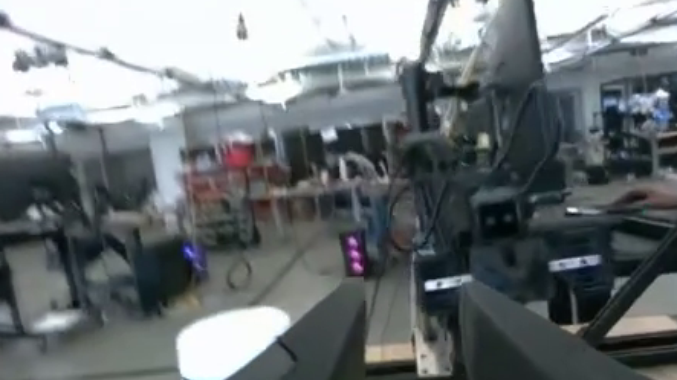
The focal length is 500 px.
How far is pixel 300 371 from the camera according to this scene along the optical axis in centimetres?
6.5

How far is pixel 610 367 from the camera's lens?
0.210 feet

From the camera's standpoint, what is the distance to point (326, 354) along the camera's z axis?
0.231 ft

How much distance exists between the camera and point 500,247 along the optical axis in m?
0.53

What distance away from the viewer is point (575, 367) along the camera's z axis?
6.4 cm

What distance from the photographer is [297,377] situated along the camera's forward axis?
63 mm

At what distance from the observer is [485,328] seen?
0.09 metres

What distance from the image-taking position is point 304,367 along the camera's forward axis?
6.6cm

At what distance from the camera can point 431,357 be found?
0.73 m
